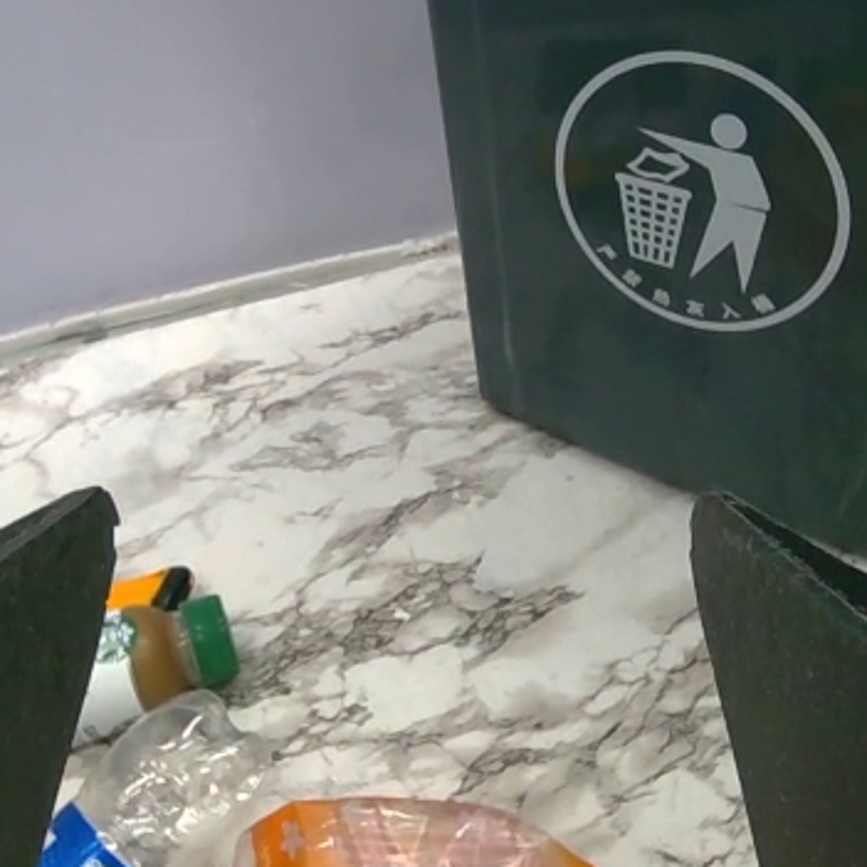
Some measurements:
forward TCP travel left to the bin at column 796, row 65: 9.1 inches
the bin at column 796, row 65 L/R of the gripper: right
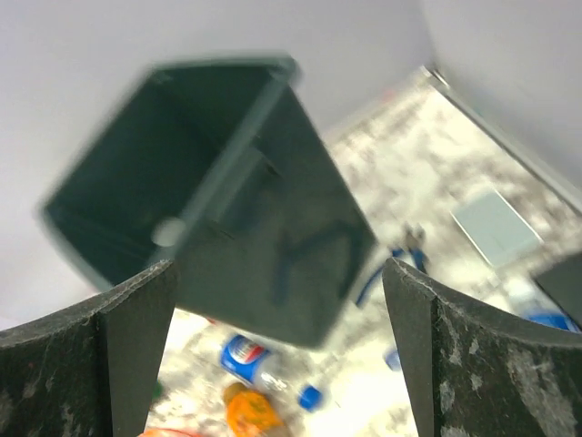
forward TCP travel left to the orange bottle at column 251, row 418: 1.0 inches
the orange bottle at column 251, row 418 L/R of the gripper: left
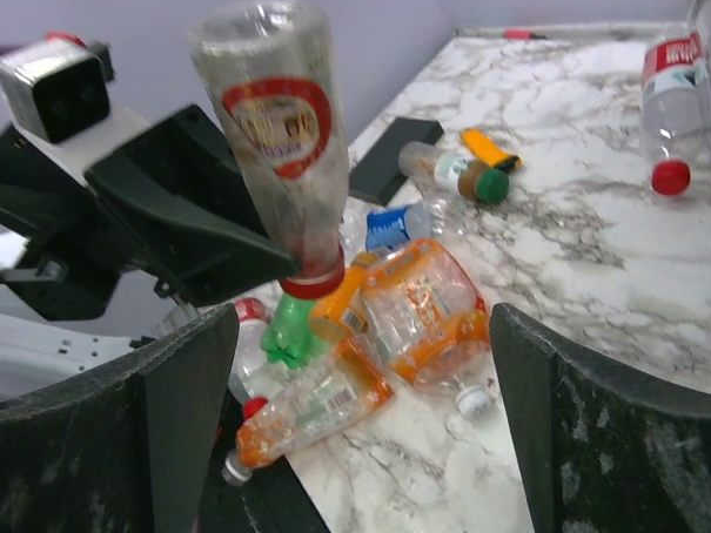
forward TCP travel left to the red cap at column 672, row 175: 9.9 inches
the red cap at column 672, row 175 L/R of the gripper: right
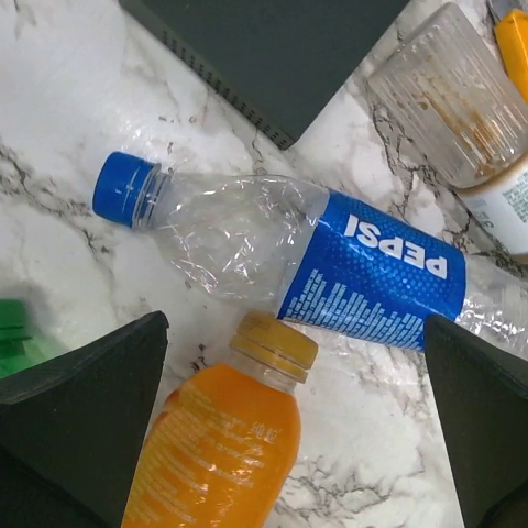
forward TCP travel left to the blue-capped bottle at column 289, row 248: 1.9 inches
